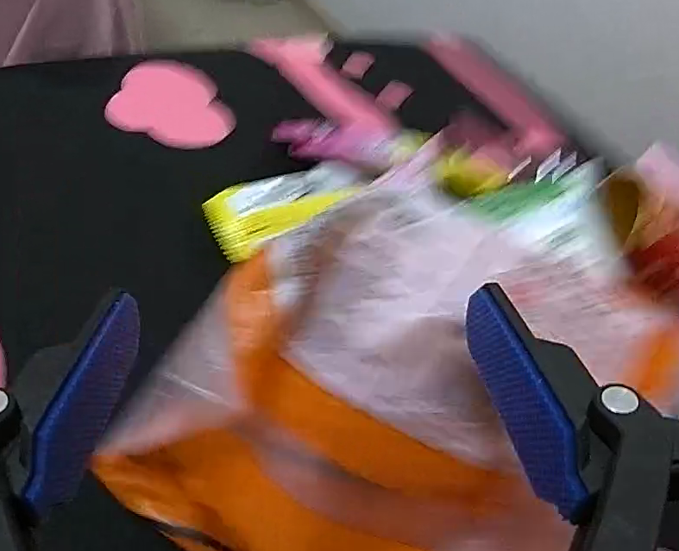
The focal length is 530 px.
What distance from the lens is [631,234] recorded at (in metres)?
0.244

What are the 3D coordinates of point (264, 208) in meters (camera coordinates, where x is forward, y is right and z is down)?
(0.241, -0.034, -0.031)

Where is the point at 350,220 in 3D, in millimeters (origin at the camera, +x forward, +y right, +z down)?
(154, 3, -16)

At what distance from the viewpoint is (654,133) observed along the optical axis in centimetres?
70.4

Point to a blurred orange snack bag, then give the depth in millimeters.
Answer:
(349, 477), 137 millimeters

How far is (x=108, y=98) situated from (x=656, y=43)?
0.757 meters

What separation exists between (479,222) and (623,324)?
5.2 centimetres

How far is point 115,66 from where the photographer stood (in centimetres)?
31.1

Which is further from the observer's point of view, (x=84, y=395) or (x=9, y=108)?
(x=9, y=108)

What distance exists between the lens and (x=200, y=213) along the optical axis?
0.832 feet

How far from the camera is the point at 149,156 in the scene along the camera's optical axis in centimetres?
26.8

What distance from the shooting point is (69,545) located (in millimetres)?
140

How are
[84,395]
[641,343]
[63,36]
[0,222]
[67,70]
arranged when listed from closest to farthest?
[84,395], [641,343], [0,222], [67,70], [63,36]

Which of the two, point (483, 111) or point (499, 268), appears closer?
point (499, 268)

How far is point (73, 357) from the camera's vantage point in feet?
0.282

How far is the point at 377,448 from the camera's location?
0.137 m

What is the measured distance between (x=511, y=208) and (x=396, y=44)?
0.924 ft

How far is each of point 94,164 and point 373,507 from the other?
0.216m
